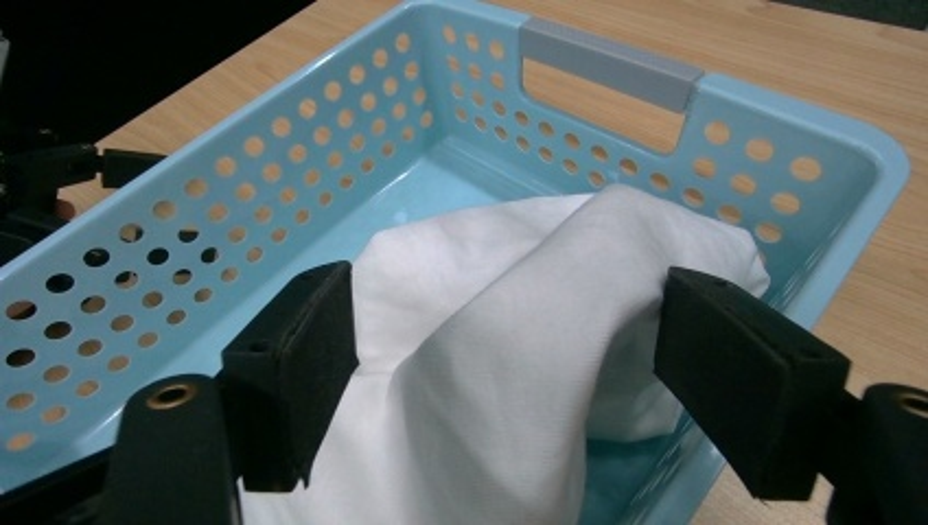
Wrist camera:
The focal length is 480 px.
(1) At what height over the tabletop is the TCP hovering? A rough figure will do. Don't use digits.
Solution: ten centimetres
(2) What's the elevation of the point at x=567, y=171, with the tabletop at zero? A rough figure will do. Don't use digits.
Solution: two centimetres
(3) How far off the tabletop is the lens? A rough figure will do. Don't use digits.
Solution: nineteen centimetres
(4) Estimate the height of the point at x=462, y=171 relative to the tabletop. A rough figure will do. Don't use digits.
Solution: zero centimetres
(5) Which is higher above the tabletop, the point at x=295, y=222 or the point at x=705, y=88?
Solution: the point at x=705, y=88
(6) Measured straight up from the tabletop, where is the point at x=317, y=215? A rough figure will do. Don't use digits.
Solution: two centimetres
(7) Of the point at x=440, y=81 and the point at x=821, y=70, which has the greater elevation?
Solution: the point at x=440, y=81
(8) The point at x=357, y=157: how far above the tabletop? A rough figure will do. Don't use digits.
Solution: three centimetres
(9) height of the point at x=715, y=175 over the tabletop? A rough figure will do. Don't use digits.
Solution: five centimetres
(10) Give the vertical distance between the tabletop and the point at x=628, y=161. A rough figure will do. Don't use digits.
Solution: four centimetres
